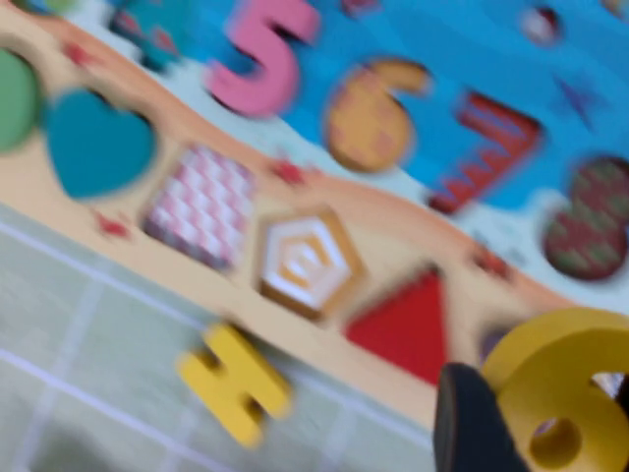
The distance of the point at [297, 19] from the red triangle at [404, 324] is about 107 mm.
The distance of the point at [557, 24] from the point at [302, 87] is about 84 mm.
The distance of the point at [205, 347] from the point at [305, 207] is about 59 mm.
